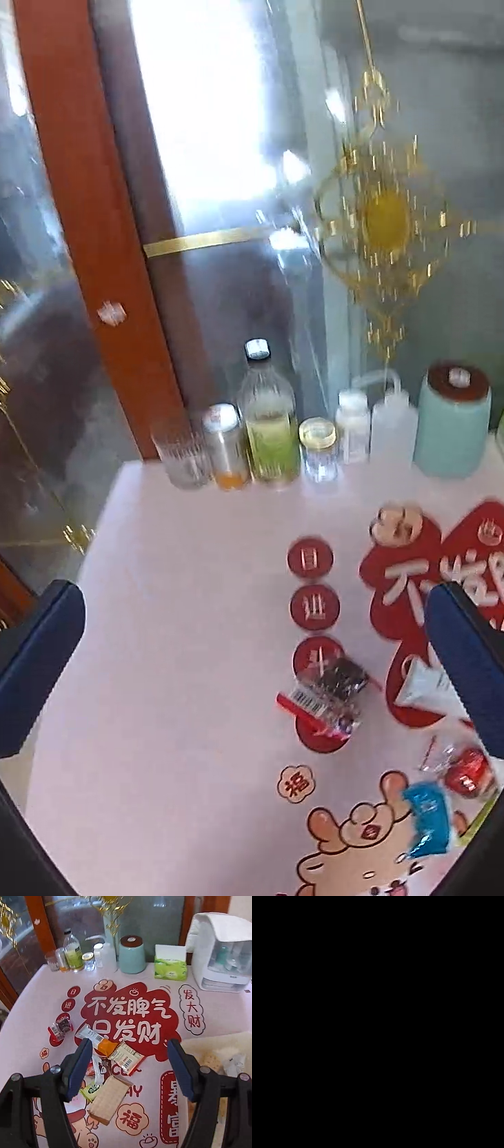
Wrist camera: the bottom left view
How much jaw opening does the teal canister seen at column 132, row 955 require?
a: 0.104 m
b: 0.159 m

a

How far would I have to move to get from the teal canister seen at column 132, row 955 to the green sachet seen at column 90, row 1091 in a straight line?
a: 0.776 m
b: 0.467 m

b

